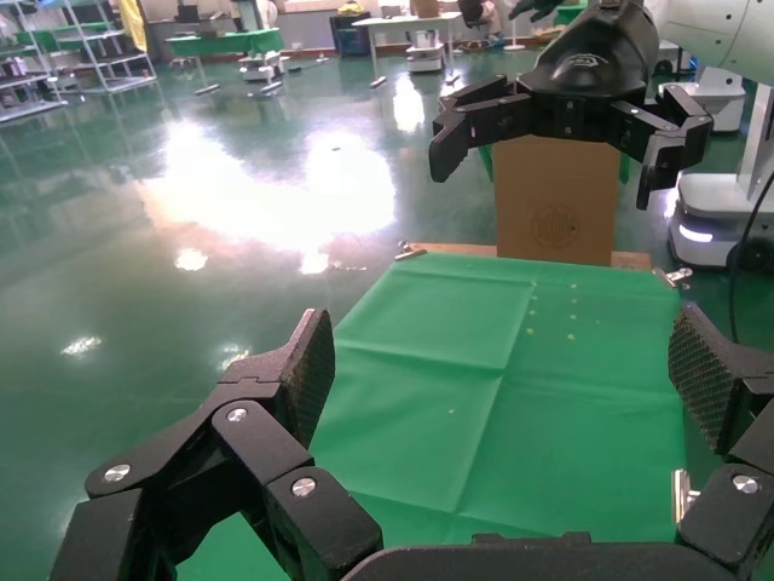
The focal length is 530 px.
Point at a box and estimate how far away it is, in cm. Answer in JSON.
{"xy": [556, 174], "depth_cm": 137.2}
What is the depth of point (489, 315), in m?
0.876
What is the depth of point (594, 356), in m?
0.792
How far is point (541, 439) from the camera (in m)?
0.661
